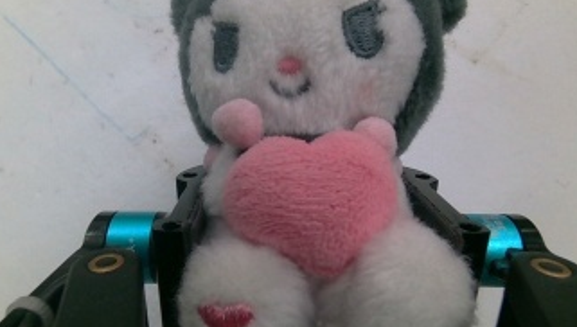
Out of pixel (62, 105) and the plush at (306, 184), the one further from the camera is pixel (62, 105).
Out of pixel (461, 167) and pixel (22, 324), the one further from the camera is pixel (461, 167).
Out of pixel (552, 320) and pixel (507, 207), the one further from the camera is pixel (507, 207).
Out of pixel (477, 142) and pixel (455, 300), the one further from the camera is pixel (477, 142).
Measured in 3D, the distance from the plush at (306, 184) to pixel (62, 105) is 19.9 centimeters.
